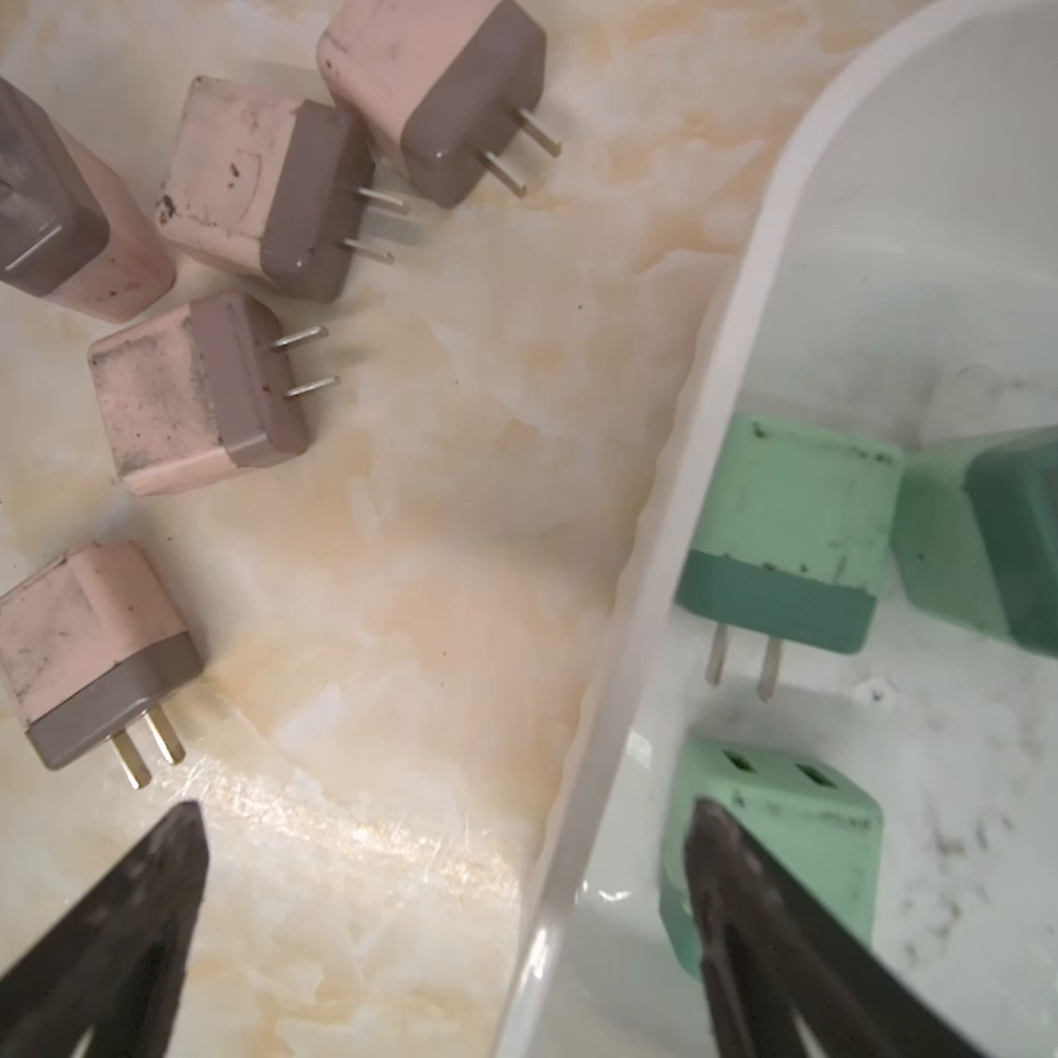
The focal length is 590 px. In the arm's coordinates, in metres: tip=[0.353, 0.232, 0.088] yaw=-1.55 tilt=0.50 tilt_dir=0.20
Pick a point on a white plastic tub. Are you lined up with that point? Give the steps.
White plastic tub: at (1031, 248)
Going straight down, the gripper lands at: (480, 715)
Error right in the image ≈ 0.144 m
Error up in the image ≈ 0.118 m
Image right, in the arm's axes = (cos(yaw), sin(yaw)) = (cos(-1.55), sin(-1.55)) = (0.021, -1.000)
Image up, in the arm's axes = (-sin(yaw), cos(yaw)) = (1.000, 0.021)
Move = error right × image right + error up × image up = 0.144 × (0.021, -1.000) + 0.118 × (1.000, 0.021) = (0.121, -0.142) m
New position = tip + move = (0.353, 0.232) + (0.121, -0.142) = (0.474, 0.090) m
Distance to move = √(0.121² + (-0.142)²) = 0.187 m
Lined up (within 0.02 m)? 0.187 ≥ 0.02, so no
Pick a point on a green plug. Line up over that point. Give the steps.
Green plug: at (1043, 538)
Going straight down, the gripper lands at: (480, 715)
Error right in the image ≈ 0.111 m
Error up in the image ≈ 0.048 m
Image right, in the arm's axes = (cos(yaw), sin(yaw)) = (cos(-1.55), sin(-1.55)) = (0.021, -1.000)
Image up, in the arm's axes = (-sin(yaw), cos(yaw)) = (1.000, 0.021)
Move = error right × image right + error up × image up = 0.111 × (0.021, -1.000) + 0.048 × (1.000, 0.021) = (0.050, -0.110) m
New position = tip + move = (0.353, 0.232) + (0.050, -0.110) = (0.403, 0.122) m
Distance to move = √(0.050² + (-0.110)²) = 0.121 m
Lined up to begin with (within 0.02 m)? 0.121 ≥ 0.02, so no
